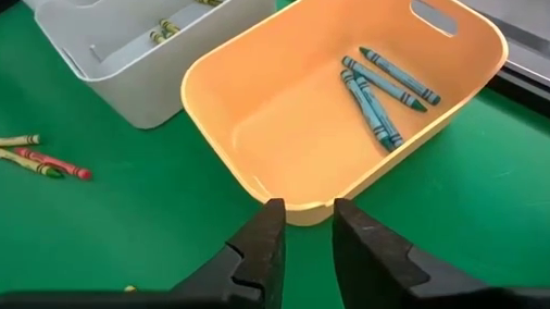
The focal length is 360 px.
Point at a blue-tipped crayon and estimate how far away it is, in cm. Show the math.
Pixel: (378, 61)
Endpoints: (359, 47), (438, 102)
Apparent size = sqrt((438 - 359)**2 + (102 - 47)**2) = 96 px
Real size ~ 9.1 cm
Distance = focal length * real size / apparent size = 360 * 9.1 / 96 = 34.1 cm
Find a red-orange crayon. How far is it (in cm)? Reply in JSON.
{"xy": [72, 170], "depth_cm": 31.7}
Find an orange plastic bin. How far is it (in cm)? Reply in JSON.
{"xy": [273, 108], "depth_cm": 32.3}
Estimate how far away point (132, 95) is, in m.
0.29
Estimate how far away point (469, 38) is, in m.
0.26
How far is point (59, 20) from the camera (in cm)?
32.8
